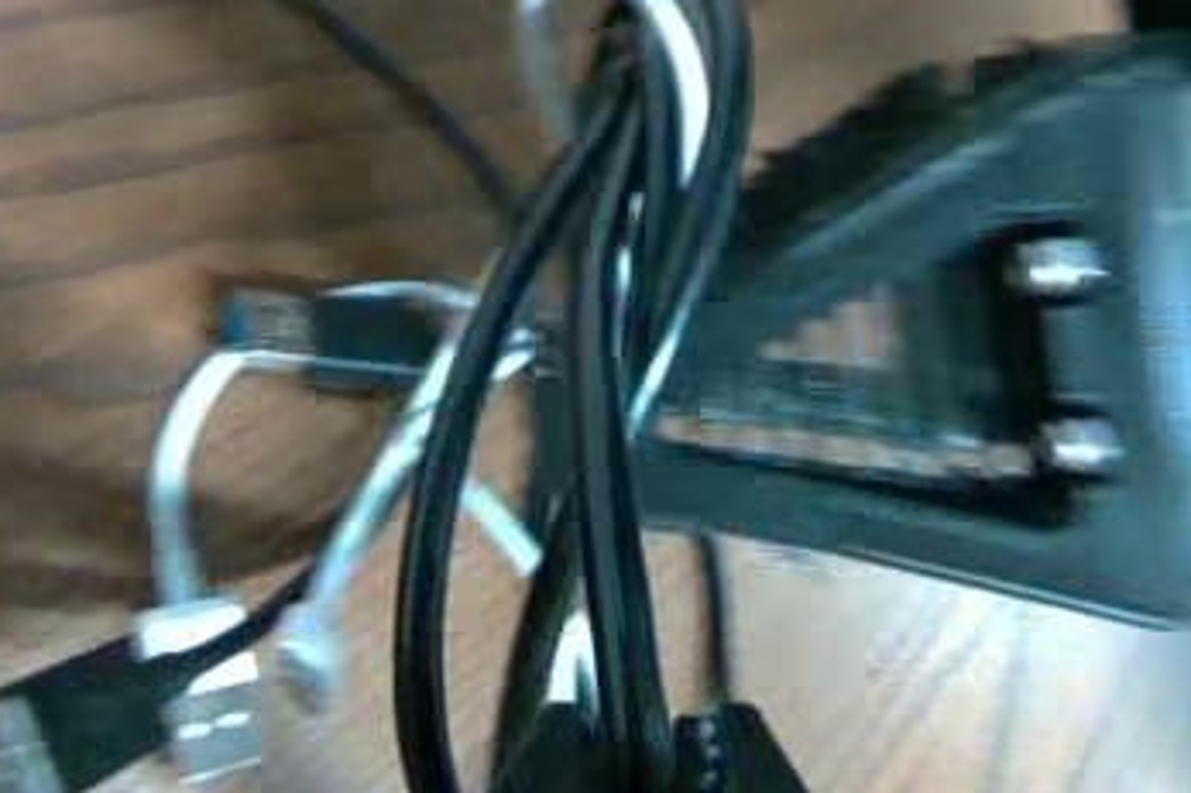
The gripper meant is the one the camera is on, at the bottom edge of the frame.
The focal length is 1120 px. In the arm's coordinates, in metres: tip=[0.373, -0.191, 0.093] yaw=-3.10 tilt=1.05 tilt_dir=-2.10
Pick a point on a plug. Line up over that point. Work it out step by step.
Plug: pixel (214, 736)
Spot straight below the gripper: (167, 773)
Offset right in the image ≈ 0.005 m
Offset up in the image ≈ 0.006 m
Image right, in the arm's axes = (cos(yaw), sin(yaw)) = (cos(-3.10), sin(-3.10)) = (-0.999, -0.042)
Image up, in the arm's axes = (-sin(yaw), cos(yaw)) = (0.042, -0.999)
Move = offset right × image right + offset up × image up = 0.005 × (-0.999, -0.042) + 0.006 × (0.042, -0.999) = (-0.005, -0.006) m
Goal = tip + move = (0.373, -0.191) + (-0.005, -0.006) = (0.368, -0.197) m
Length of the move = √((-0.005)² + (-0.006)²) = 0.008 m
Lined up already (within 0.02 m)? 0.008 < 0.02, so yes
